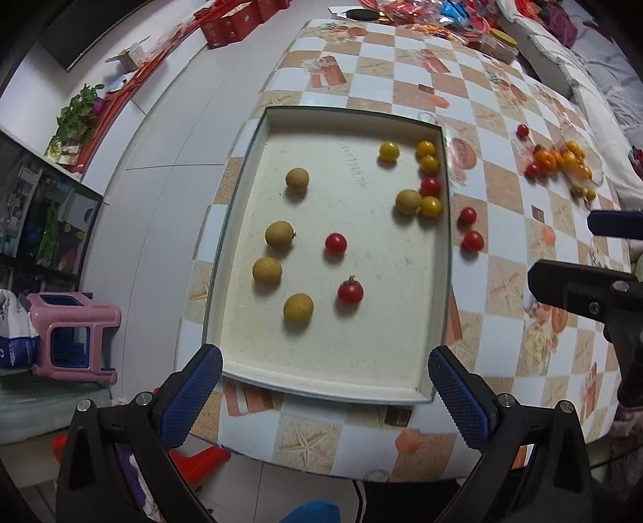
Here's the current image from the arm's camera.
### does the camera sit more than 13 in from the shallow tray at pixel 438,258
No

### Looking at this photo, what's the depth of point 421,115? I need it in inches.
Approx. 10.5 in

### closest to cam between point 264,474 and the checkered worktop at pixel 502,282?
The checkered worktop at pixel 502,282

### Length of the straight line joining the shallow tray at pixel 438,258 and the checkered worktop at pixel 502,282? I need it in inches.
Approx. 3.5 in

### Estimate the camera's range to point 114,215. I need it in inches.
Approx. 36.2 in

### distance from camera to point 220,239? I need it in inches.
Approx. 8.3 in

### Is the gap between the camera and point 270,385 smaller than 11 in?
Yes

